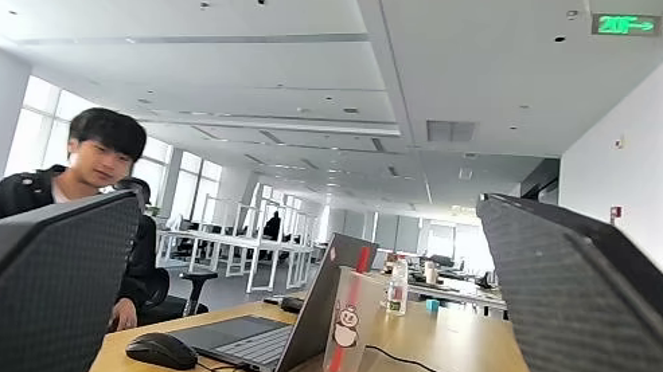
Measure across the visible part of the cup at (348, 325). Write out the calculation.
True size: about 6.1 cm
Endpoints: (331, 322), (370, 329)
Size in pixels = sqrt((370 - 331)^2 + (329 - 322)^2) = 40 px
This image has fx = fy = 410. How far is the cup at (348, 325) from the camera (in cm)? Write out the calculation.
Distance from the camera = focal length * true size / size in pixels = 410 * 6.1 / 40 = 62.5 cm
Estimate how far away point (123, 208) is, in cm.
8.3
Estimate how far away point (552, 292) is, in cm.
6.8
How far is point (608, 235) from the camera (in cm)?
6.2
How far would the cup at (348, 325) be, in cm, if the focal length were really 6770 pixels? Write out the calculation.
Distance from the camera = focal length * true size / size in pixels = 6770 * 6.1 / 40 = 1032.4 cm
